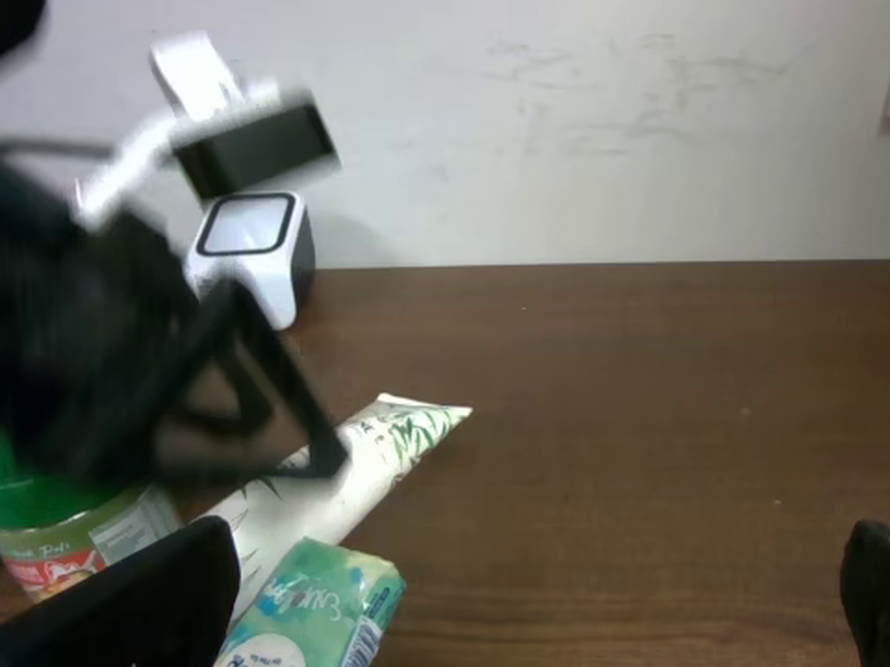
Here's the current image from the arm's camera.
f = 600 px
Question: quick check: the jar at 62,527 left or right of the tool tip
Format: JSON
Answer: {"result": "left"}

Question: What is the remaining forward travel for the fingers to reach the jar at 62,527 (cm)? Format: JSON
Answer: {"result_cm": 11.3}

